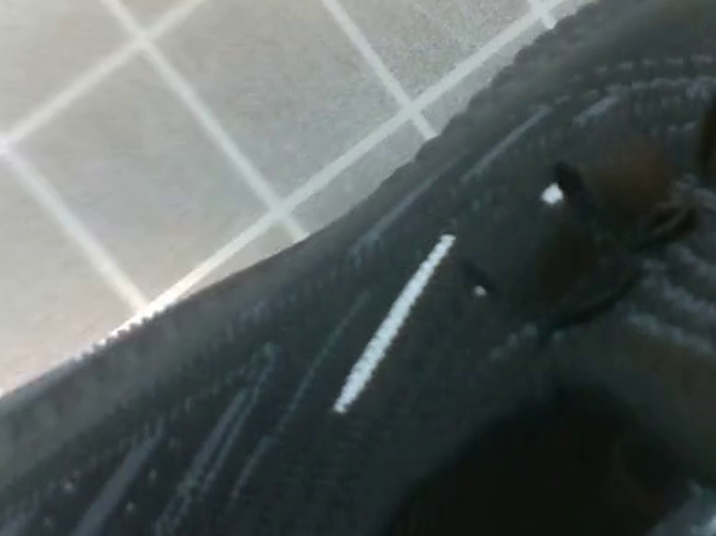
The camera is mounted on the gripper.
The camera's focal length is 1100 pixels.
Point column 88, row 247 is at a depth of 25.7 centimeters.
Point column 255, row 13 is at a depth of 26.0 centimeters.
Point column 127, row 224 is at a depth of 25.8 centimeters.
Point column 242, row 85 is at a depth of 26.0 centimeters.
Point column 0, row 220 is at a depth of 25.5 centimeters.
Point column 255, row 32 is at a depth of 26.0 centimeters.
